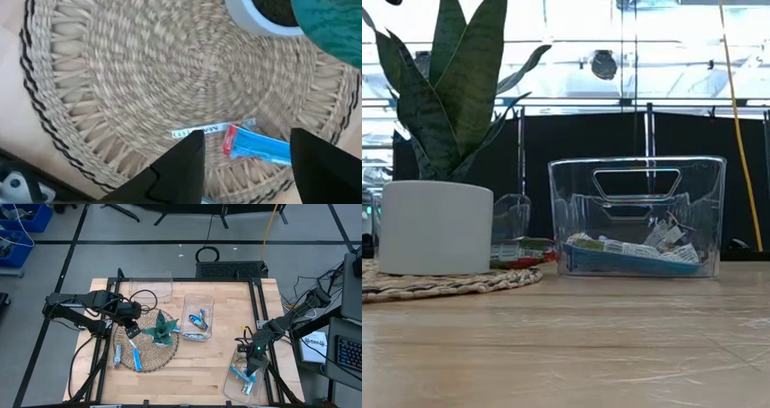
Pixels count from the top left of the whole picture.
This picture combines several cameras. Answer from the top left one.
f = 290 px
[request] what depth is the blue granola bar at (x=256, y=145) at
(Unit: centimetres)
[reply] approximately 30.4 cm
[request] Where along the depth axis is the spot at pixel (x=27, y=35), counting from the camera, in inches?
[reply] approximately 11.9 in
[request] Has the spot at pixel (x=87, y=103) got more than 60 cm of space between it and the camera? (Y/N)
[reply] N
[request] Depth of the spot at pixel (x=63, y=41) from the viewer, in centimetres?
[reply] approximately 30.4 cm
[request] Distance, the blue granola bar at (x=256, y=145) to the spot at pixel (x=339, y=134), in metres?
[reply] approximately 0.119 m
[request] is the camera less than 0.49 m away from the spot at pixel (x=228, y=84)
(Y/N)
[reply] Y
